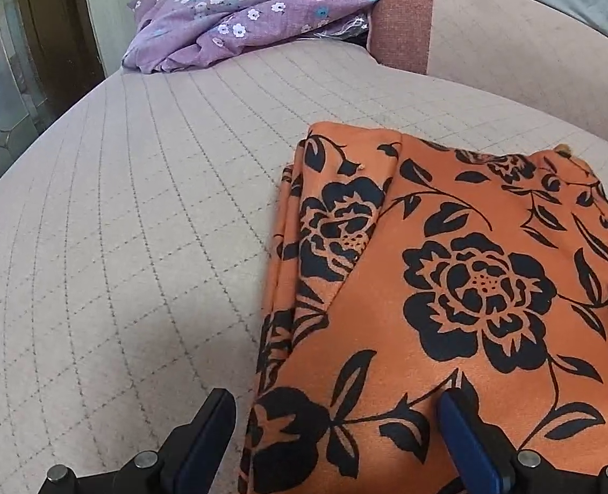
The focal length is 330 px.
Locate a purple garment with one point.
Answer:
(250, 6)

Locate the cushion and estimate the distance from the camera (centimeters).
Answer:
[120,258], 23.7 centimeters

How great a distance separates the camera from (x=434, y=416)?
96mm

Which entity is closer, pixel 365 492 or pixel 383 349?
pixel 365 492

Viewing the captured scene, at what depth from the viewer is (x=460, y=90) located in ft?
1.463

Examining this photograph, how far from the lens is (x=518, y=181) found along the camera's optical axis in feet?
0.610

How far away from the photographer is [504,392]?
9.8cm

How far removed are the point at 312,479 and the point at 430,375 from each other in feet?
0.179

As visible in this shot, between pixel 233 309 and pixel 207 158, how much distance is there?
17.0 cm

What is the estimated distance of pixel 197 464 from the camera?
2.80 inches

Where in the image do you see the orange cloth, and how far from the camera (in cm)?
(464,345), 11.0 cm

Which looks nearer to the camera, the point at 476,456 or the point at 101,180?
the point at 476,456

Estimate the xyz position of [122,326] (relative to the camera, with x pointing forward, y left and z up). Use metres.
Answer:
(0.201, 0.127, -0.049)

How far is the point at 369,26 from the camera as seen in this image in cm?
49.7

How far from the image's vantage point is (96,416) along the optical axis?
0.161m

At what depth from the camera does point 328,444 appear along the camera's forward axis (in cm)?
9.0

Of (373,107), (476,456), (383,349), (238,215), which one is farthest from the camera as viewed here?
(373,107)

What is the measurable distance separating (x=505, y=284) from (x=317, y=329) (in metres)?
0.086

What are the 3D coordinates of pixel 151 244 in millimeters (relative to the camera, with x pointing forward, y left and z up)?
(243, 120, 6)

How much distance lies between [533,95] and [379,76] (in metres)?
0.285
